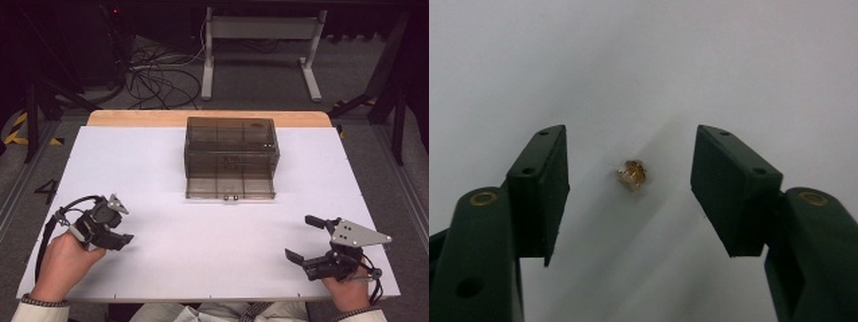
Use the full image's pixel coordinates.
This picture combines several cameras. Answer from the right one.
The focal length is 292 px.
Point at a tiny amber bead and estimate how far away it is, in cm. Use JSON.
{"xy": [633, 173], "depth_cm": 12.3}
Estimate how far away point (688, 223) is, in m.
0.130
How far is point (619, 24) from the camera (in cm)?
13.6
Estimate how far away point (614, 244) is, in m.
0.132
